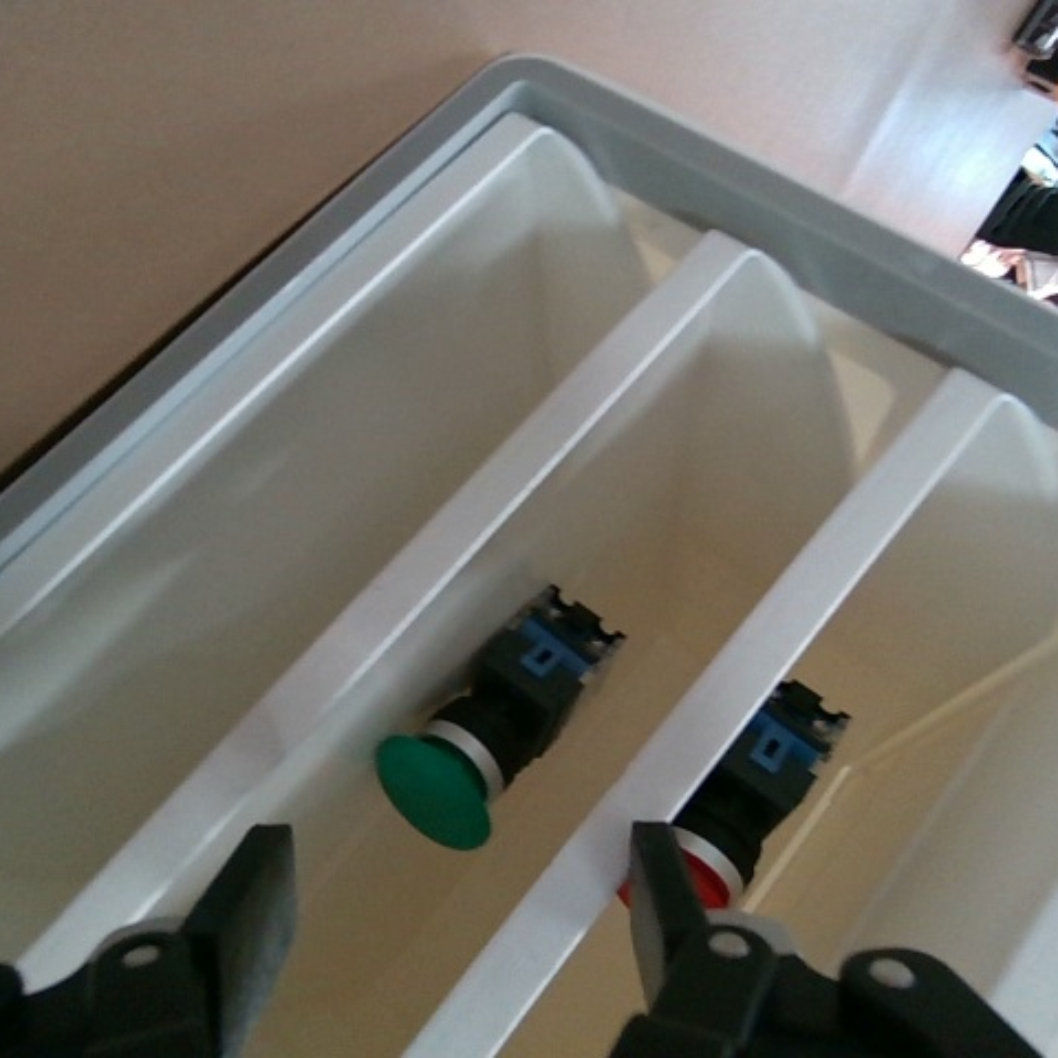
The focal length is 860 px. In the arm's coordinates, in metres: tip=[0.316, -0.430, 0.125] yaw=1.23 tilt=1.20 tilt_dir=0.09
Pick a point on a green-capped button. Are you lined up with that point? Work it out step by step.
Green-capped button: at (459, 765)
Going straight down, the gripper lands at: (146, 555)
Offset right in the image ~ 0.019 m
Offset up in the image ~ -0.055 m
Image right, in the arm's axes = (cos(yaw), sin(yaw)) = (cos(1.23), sin(1.23)) = (0.334, 0.942)
Image up, in the arm's axes = (-sin(yaw), cos(yaw)) = (-0.942, 0.334)
Move = offset right * image right + offset up * image up = 0.019 * (0.334, 0.942) + (-0.055) * (-0.942, 0.334) = (0.058, 0.000) m
New position = tip + move = (0.316, -0.430) + (0.058, 0.000) = (0.374, -0.430) m
Distance to move = sqrt(0.058**2 + 0.000**2) = 0.058 m
Lined up (within 0.02 m)? 0.058 >= 0.02, so no
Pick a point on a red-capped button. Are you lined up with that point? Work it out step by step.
Red-capped button: at (754, 790)
Going straight down, the gripper lands at: (146, 555)
Offset right in the image ~ 0.064 m
Offset up in the image ~ -0.046 m
Image right, in the arm's axes = (cos(yaw), sin(yaw)) = (cos(1.23), sin(1.23)) = (0.334, 0.942)
Image up, in the arm's axes = (-sin(yaw), cos(yaw)) = (-0.942, 0.334)
Move = offset right * image right + offset up * image up = 0.064 * (0.334, 0.942) + (-0.046) * (-0.942, 0.334) = (0.065, 0.045) m
New position = tip + move = (0.316, -0.430) + (0.065, 0.045) = (0.381, -0.385) m
Distance to move = sqrt(0.065**2 + 0.045**2) = 0.079 m
Lined up (within 0.02 m)? 0.079 >= 0.02, so no
